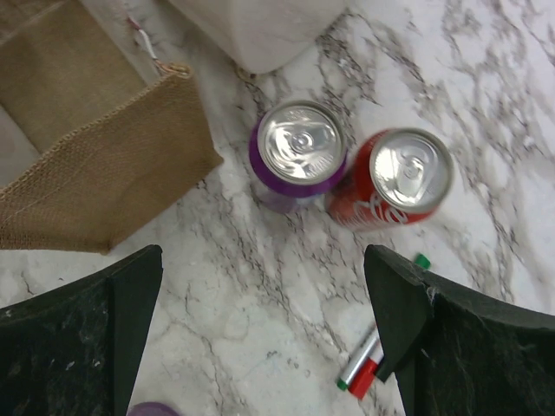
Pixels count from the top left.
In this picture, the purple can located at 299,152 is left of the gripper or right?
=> right
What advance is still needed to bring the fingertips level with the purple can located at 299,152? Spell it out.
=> eight centimetres
